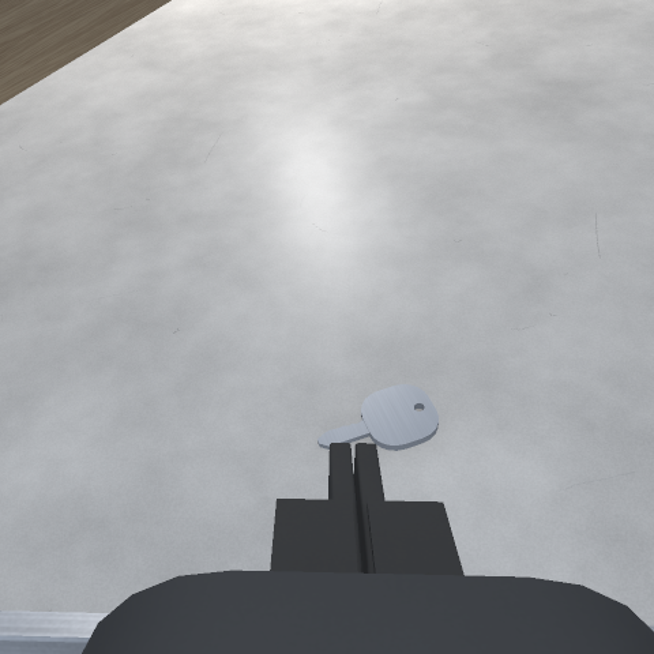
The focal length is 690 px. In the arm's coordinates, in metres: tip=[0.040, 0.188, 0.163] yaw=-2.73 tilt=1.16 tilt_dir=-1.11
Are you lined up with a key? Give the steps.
Key: pixel (390, 420)
Spot straight below the gripper: (366, 607)
Offset right in the image ~ 0.012 m
Offset up in the image ~ 0.070 m
Image right, in the arm's axes = (cos(yaw), sin(yaw)) = (cos(-2.73), sin(-2.73)) = (-0.916, -0.400)
Image up, in the arm's axes = (-sin(yaw), cos(yaw)) = (0.400, -0.916)
Move = offset right * image right + offset up * image up = 0.012 * (-0.916, -0.400) + 0.070 * (0.400, -0.916) = (0.017, -0.069) m
New position = tip + move = (0.040, 0.188) + (0.017, -0.069) = (0.057, 0.119) m
Length of the move = sqrt(0.017**2 + (-0.069)**2) = 0.071 m
Lined up (within 0.02 m)? 0.071 >= 0.02, so no
